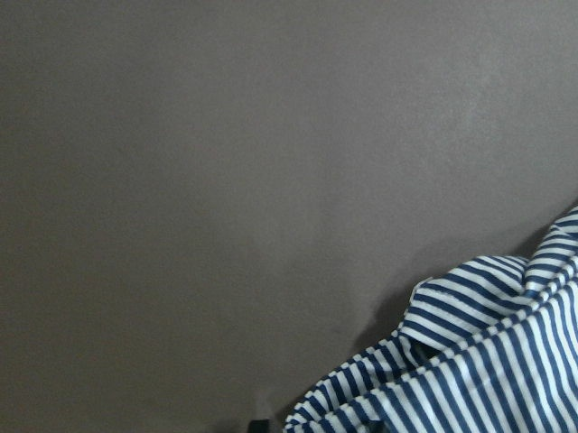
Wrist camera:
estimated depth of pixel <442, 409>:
15.7 centimetres
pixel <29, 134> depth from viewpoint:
15.6 centimetres
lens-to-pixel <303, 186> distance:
17.5 centimetres
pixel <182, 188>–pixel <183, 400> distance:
8.1 centimetres
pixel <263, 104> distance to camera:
17.4 centimetres
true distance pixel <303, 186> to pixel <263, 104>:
3.8 centimetres
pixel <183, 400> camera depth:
15.9 centimetres
